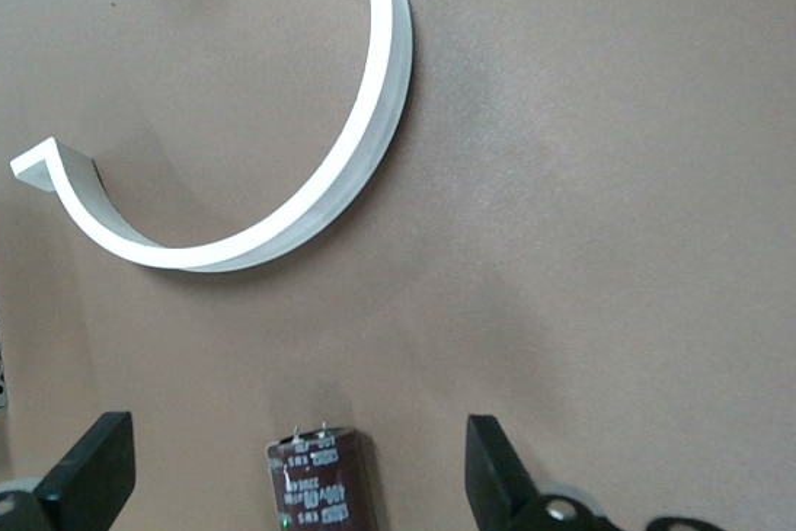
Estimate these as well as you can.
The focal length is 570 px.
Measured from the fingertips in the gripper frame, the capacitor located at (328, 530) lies 0.8 centimetres to the right, 2.5 centimetres down and 0.3 centimetres back.
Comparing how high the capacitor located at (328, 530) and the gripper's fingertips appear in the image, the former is lower.
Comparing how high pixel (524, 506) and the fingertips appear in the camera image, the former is lower.
